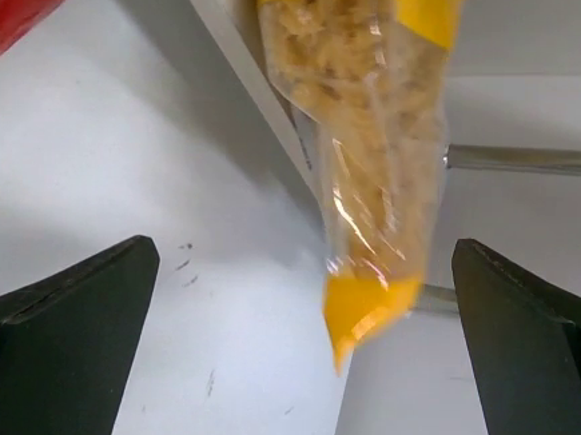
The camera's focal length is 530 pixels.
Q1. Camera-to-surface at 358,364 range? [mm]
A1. Approximately 573 mm.

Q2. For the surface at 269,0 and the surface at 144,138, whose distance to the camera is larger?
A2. The surface at 144,138.

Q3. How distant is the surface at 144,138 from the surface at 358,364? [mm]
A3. Approximately 389 mm.

